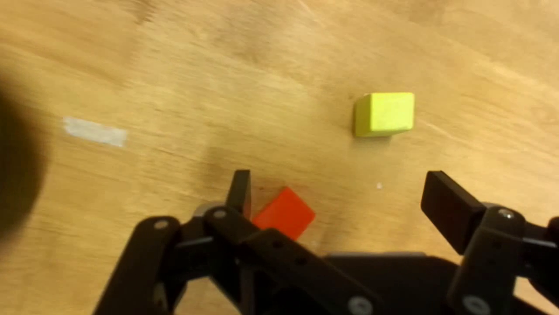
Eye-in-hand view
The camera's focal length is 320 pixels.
- Which of pixel (x=209, y=246) and pixel (x=447, y=134) is at the front, depth-wise?
- Pixel (x=209, y=246)
- Looking at this photo, what's the depth of the orange-red block at (x=289, y=213)? In millimetres, please.
- 243 mm
- what's the real distance pixel (x=235, y=18) to the pale tape strip at (x=94, y=131)
In millimetres, please.
- 130 mm
- delta depth pixel (x=265, y=31) vs pixel (x=449, y=205)? In millimetres, please.
- 104 mm
- Between pixel (x=188, y=197) and the orange-red block at (x=289, y=213), how far is it? In millimetres, please.
- 77 mm
- I'd like the distance from the camera to the pale tape strip at (x=94, y=131). In millimetres, please.
- 226 mm
- What's the range from the camera to pixel (x=235, y=18)? In millimetres, please.
- 238 mm
- how far away is pixel (x=265, y=31) from pixel (x=447, y=134)
In millimetres, please.
- 177 mm
